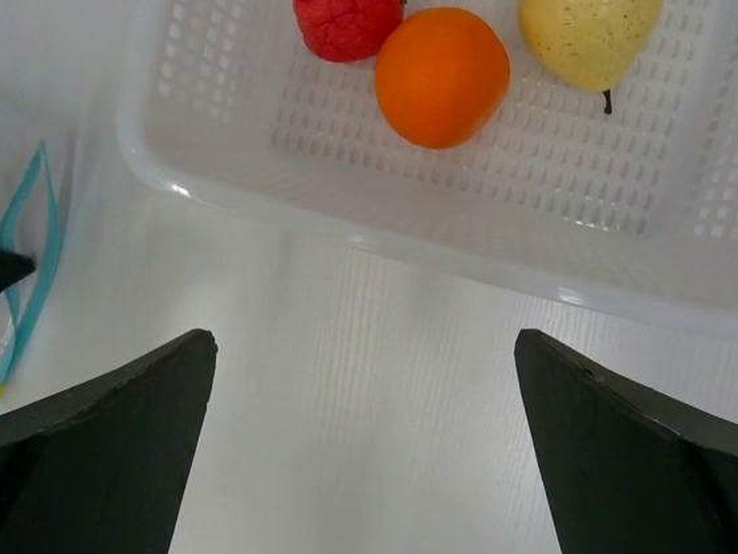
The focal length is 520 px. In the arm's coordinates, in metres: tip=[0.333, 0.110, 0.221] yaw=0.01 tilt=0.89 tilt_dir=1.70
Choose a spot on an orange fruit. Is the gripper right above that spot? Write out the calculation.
Orange fruit: pixel (443, 65)
Going straight down, the gripper lands at: (412, 300)
Offset right in the image ≈ 0.021 m
Offset up in the image ≈ 0.127 m
Image right, in the arm's axes = (cos(yaw), sin(yaw)) = (cos(0.01), sin(0.01)) = (1.000, 0.010)
Image up, in the arm's axes = (-sin(yaw), cos(yaw)) = (-0.010, 1.000)
Move = offset right × image right + offset up × image up = 0.021 × (1.000, 0.010) + 0.127 × (-0.010, 1.000) = (0.020, 0.127) m
New position = tip + move = (0.333, 0.110) + (0.020, 0.127) = (0.353, 0.237) m
Length of the move = √(0.020² + 0.127²) = 0.129 m
Lined up (within 0.02 m)? 0.129 ≥ 0.02, so no
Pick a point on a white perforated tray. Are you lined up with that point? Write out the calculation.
White perforated tray: pixel (651, 211)
Going straight down, the gripper lands at: (412, 300)
Offset right in the image ≈ 0.152 m
Offset up in the image ≈ 0.058 m
Image right, in the arm's axes = (cos(yaw), sin(yaw)) = (cos(0.01), sin(0.01)) = (1.000, 0.010)
Image up, in the arm's axes = (-sin(yaw), cos(yaw)) = (-0.010, 1.000)
Move = offset right × image right + offset up × image up = 0.152 × (1.000, 0.010) + 0.058 × (-0.010, 1.000) = (0.151, 0.060) m
New position = tip + move = (0.333, 0.110) + (0.151, 0.060) = (0.484, 0.170) m
Length of the move = √(0.151² + 0.060²) = 0.162 m
Lined up (within 0.02 m)? 0.162 ≥ 0.02, so no
